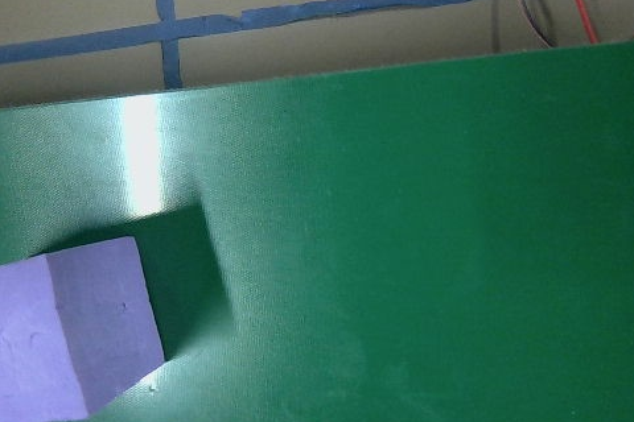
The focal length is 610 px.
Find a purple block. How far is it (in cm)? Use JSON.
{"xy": [40, 334], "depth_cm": 21.9}
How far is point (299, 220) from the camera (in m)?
0.250
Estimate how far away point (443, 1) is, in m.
0.294
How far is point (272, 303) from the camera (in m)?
0.257
